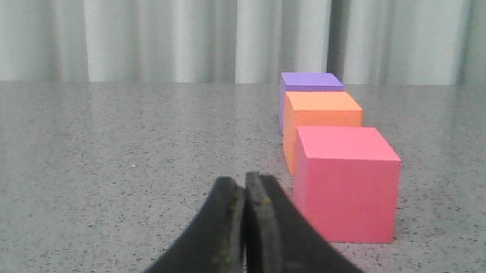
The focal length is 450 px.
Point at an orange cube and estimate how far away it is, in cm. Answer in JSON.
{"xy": [330, 109], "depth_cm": 38.4}
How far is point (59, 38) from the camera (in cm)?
73.0
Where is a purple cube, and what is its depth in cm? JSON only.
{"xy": [294, 81], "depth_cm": 48.6}
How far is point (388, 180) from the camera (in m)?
0.29
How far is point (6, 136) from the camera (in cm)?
48.1
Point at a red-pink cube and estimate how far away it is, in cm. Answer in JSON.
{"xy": [347, 165], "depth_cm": 28.6}
